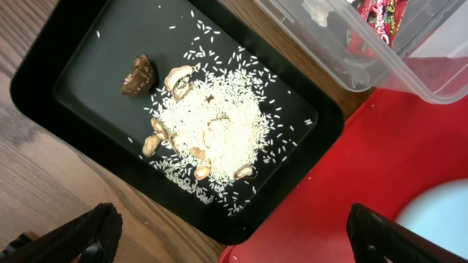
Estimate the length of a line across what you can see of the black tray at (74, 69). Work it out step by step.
Real span ~ 27.4 cm
Edges: (52, 13), (302, 177)
Span in the image = sqrt((302 - 52)**2 + (177 - 13)**2) = 299 px
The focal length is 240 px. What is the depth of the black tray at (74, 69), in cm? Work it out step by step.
Distance = focal length * real span / span in the image = 240 * 27.4 / 299 = 22.0 cm
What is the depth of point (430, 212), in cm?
29.7
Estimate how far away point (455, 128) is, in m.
0.275
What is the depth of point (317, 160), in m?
0.240
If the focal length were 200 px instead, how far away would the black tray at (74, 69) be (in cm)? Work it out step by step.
Distance = focal length * real span / span in the image = 200 * 27.4 / 299 = 18.3 cm
